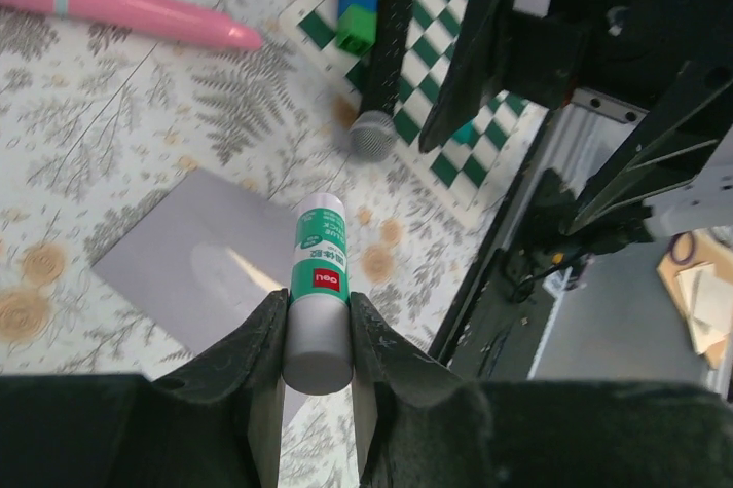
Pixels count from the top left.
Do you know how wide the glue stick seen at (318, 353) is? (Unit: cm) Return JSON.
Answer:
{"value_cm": 1.8}
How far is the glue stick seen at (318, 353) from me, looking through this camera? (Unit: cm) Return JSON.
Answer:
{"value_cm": 12.0}
